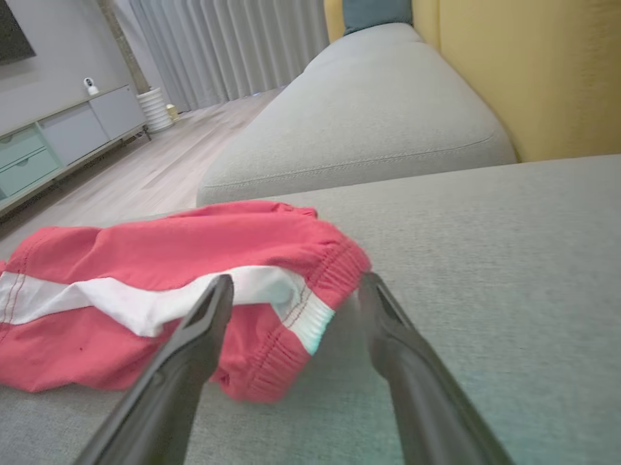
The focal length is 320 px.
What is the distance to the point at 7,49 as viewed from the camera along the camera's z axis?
2041 millimetres

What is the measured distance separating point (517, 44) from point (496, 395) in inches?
21.57

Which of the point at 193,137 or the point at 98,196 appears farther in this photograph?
the point at 193,137

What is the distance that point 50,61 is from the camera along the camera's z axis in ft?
7.870

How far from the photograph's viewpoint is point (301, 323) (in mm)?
127

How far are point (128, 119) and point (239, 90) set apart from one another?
1324mm

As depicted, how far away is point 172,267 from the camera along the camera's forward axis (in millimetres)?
202

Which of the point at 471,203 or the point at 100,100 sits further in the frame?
the point at 100,100

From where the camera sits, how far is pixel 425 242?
227 mm

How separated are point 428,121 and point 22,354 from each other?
0.567 m

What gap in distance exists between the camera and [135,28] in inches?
129.12

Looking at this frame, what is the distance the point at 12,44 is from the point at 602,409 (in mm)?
3216

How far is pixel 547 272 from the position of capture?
0.182 m

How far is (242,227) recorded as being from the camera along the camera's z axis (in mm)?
178

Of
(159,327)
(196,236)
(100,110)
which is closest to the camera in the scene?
(159,327)

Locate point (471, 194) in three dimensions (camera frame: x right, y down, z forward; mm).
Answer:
(133, -31, 274)

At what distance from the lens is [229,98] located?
3664mm

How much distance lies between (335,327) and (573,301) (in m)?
0.122

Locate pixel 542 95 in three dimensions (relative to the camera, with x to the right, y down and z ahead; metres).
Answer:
(0.301, -0.178, 0.437)

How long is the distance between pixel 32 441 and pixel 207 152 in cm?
208.7

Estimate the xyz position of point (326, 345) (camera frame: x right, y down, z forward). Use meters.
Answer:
(0.009, 0.062, 0.171)

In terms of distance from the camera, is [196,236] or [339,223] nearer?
[196,236]

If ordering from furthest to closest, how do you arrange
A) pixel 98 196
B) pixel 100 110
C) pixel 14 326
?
pixel 100 110 > pixel 98 196 > pixel 14 326
